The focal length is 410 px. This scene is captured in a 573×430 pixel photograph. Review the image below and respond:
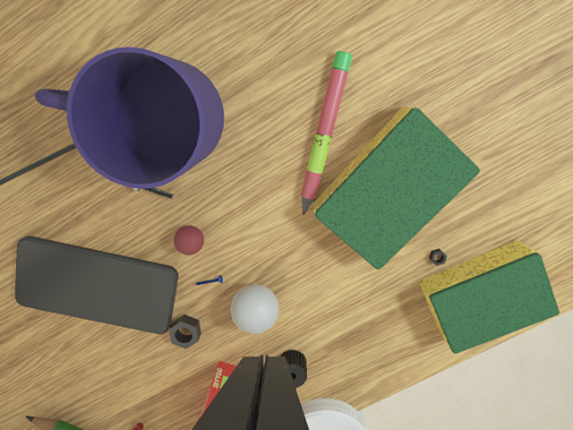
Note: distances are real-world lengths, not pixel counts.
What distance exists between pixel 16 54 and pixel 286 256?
0.28 metres

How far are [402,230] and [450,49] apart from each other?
0.485 ft

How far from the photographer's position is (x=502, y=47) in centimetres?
32.1

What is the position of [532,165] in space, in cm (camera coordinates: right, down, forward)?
(20.9, -4.2, 34.6)

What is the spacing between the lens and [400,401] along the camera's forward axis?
46.46 inches

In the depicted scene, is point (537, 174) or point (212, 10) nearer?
point (212, 10)

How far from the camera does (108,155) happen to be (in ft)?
0.97

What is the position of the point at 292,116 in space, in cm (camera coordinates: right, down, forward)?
(0.5, -8.2, 33.8)

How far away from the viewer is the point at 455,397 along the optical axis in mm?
1173

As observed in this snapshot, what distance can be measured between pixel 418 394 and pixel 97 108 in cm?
117.8

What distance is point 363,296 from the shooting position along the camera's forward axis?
382mm

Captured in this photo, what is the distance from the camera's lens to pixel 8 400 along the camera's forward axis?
16.56 inches

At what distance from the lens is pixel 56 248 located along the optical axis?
364 millimetres

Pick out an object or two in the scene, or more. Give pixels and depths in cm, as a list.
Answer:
- ball (254, 309): 34.2 cm
- sponge (394, 186): 31.8 cm
- mug (140, 116): 33.6 cm
- marker (325, 127): 32.7 cm
- gear (296, 366): 37.8 cm
- bolt (211, 280): 37.5 cm

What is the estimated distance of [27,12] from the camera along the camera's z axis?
0.32m

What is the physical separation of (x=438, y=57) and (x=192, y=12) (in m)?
0.20

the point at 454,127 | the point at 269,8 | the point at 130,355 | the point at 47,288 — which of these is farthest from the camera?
the point at 130,355

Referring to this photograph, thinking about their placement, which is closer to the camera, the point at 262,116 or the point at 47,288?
the point at 262,116
